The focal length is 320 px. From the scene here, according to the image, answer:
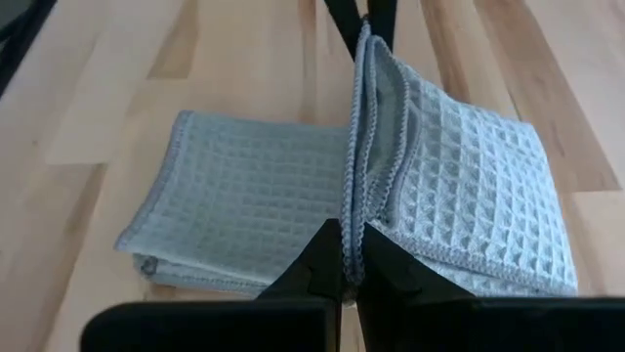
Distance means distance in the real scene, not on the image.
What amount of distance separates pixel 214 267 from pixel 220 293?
0.018 metres

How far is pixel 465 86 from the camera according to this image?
0.238m

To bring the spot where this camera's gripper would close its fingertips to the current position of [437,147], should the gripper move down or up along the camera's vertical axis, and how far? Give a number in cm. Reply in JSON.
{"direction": "up", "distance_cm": 3.2}

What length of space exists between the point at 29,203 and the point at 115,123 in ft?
0.240

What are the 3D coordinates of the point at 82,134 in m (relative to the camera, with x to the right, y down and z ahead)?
(-0.169, -0.031, 0.224)

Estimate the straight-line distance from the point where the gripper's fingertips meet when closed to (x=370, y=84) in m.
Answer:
0.059

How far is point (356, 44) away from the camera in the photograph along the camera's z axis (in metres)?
0.143

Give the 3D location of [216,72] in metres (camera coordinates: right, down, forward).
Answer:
(-0.079, -0.081, 0.243)

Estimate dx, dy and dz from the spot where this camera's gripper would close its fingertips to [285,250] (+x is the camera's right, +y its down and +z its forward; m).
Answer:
(-0.029, 0.022, 0.066)

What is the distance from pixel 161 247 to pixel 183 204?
2.8cm

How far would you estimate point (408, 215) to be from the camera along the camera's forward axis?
12.4 centimetres

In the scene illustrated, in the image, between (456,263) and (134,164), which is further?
(134,164)

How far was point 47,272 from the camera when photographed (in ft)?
0.609

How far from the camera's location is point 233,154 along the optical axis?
20.1 centimetres

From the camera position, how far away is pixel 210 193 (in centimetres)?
19.2

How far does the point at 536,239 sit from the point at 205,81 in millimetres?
231

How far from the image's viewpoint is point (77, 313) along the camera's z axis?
0.176m

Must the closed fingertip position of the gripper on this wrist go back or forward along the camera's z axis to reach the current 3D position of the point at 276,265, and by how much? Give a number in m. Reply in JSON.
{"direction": "forward", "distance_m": 0.063}

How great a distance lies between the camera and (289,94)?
0.232 meters

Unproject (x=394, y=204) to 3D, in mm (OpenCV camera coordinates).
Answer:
(29, 10, 122)

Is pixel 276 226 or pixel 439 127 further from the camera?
pixel 276 226

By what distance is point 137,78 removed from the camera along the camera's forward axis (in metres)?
0.243

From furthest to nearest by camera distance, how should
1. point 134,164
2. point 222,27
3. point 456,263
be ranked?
point 222,27
point 134,164
point 456,263

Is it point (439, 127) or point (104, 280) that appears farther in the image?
point (104, 280)

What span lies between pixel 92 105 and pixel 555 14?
39.1 centimetres

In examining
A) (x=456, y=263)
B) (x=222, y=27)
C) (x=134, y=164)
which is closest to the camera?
(x=456, y=263)
